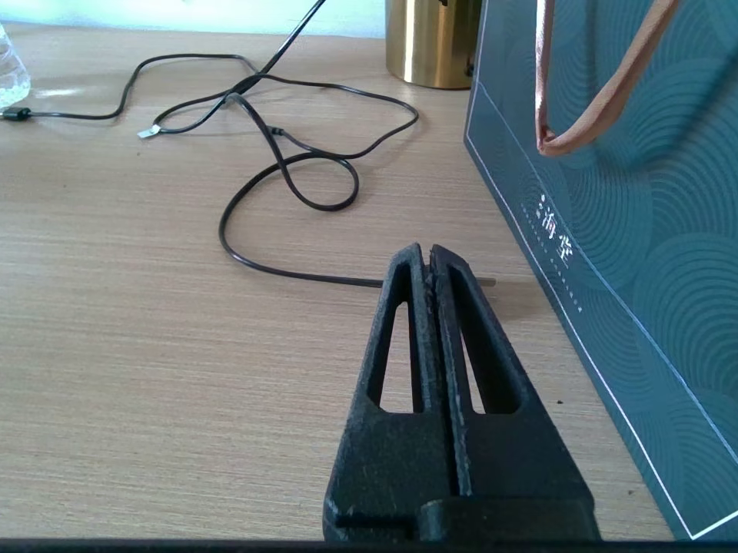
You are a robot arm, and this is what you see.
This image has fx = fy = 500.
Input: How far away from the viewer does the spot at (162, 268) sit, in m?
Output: 0.320m
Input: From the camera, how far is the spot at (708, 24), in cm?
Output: 15.4cm
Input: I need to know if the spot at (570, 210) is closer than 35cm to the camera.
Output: Yes
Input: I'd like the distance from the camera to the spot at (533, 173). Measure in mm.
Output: 291mm
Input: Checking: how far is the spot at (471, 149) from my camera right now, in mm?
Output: 382mm
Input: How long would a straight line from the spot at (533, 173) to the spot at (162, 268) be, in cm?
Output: 23.8cm
